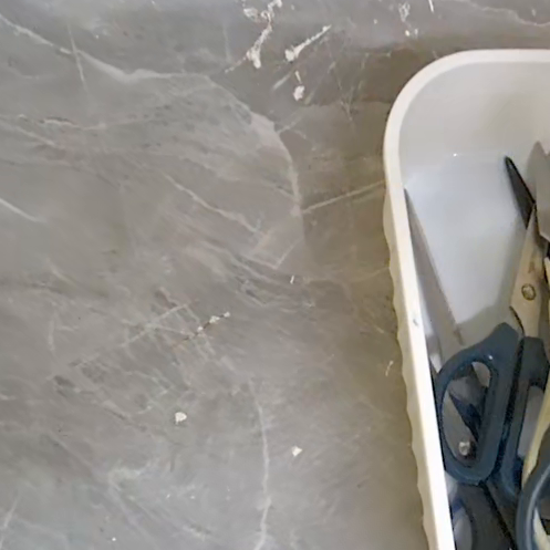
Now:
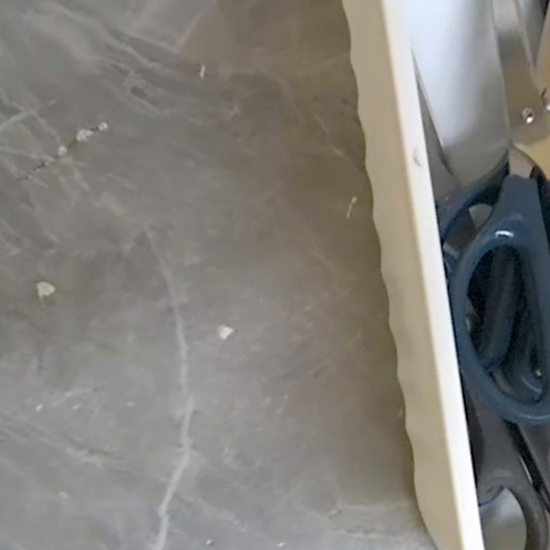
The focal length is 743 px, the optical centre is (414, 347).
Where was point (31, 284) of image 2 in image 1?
[172, 413]
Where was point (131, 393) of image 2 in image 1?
[229, 490]
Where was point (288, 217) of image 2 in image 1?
[344, 374]
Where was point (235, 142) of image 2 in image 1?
[310, 324]
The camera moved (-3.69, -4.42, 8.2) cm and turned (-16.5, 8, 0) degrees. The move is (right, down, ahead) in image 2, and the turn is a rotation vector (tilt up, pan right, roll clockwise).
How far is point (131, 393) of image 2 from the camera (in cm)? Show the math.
In image 1: (229, 490)
Lens distortion: small, but non-square pixels can throw off triangulation
Estimated depth ≈ 21.1 cm
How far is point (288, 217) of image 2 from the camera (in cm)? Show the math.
In image 1: (344, 374)
Lens distortion: small, but non-square pixels can throw off triangulation
Estimated depth ≈ 22.8 cm
